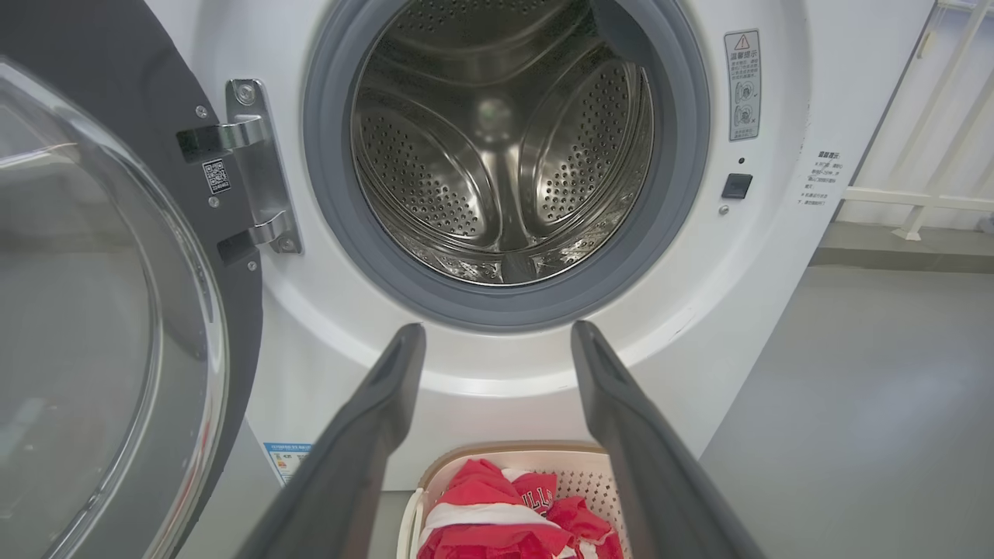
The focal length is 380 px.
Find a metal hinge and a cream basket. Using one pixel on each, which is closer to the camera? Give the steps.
Metal hinge: at (261, 166), depth ≈ 30.2 cm
Cream basket: at (593, 466), depth ≈ 50.4 cm
Depths: 30.2 < 50.4
Answer: metal hinge
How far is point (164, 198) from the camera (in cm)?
15.5
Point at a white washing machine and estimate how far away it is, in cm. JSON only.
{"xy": [783, 255], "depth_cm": 36.2}
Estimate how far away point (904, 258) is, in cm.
130.8
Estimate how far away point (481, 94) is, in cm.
61.7
